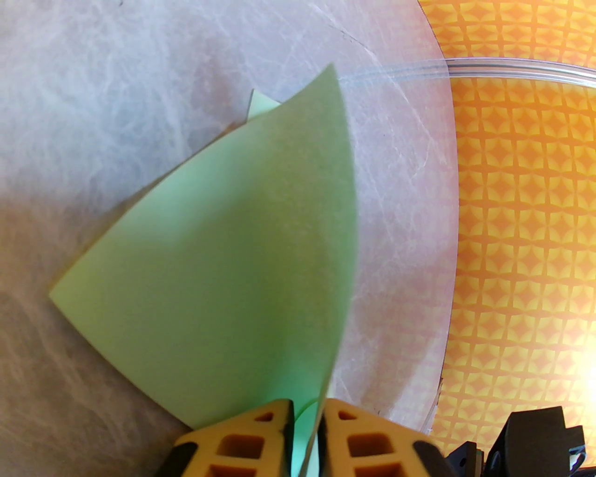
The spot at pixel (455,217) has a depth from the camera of 47.3 centimeters.
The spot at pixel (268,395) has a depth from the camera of 9.6 centimeters.
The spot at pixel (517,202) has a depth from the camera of 51.5 centimeters.
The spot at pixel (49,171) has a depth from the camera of 4.1 centimeters.
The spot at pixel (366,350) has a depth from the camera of 17.2 centimeters.
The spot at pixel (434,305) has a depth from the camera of 35.8 centimeters.
